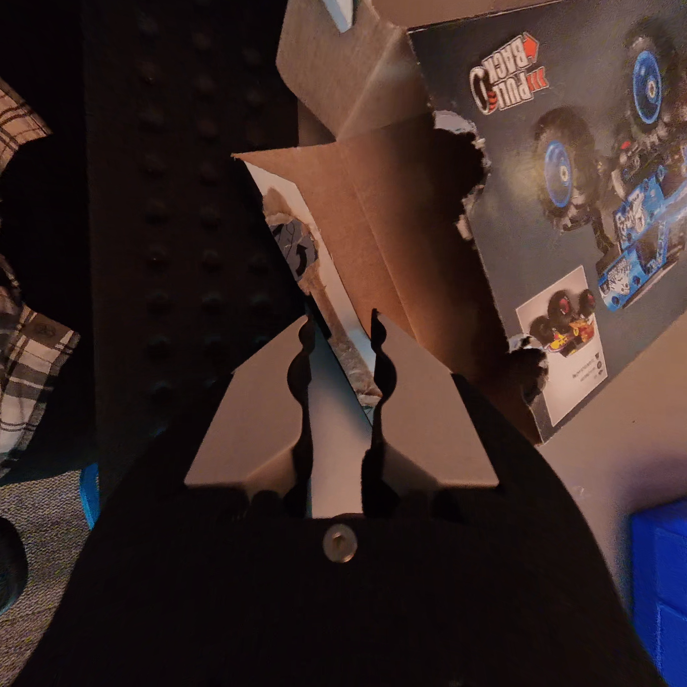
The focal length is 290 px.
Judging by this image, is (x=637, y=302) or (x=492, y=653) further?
(x=637, y=302)

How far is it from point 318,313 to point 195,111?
0.119 meters

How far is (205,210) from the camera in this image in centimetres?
14.5

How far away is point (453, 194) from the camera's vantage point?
14.5 cm

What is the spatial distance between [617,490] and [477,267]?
0.982 ft

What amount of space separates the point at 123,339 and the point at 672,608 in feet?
1.495

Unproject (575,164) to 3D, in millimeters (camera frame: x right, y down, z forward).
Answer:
(114, -88, 142)

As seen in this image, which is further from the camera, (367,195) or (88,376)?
(88,376)

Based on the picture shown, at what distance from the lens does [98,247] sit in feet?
0.434

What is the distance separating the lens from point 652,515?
11.10 inches

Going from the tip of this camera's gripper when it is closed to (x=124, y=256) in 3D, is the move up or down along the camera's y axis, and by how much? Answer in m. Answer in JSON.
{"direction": "up", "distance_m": 0.026}

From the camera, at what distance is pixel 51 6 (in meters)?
0.203

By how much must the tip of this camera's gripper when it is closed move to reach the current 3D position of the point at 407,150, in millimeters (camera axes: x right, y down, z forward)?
(34, -89, 3)

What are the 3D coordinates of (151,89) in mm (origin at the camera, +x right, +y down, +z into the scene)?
(-92, -122, 138)

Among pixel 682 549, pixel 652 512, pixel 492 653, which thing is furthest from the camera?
pixel 652 512

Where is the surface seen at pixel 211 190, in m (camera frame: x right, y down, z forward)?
(-0.067, -0.078, 0.147)

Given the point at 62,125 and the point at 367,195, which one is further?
the point at 62,125

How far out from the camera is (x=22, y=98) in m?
0.193

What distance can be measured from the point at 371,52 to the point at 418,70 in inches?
0.84

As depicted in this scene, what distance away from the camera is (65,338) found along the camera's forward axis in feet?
0.704

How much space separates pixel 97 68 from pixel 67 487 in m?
0.944

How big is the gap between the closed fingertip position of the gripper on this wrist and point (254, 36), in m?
0.158

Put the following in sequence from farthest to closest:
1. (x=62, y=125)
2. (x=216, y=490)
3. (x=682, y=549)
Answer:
1. (x=682, y=549)
2. (x=62, y=125)
3. (x=216, y=490)

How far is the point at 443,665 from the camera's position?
0.038 m

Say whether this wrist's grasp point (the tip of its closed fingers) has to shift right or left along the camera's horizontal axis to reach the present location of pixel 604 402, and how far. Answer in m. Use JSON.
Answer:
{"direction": "right", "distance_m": 0.250}

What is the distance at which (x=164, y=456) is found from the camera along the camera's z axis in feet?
0.221

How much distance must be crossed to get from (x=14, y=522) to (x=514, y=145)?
1.129 m
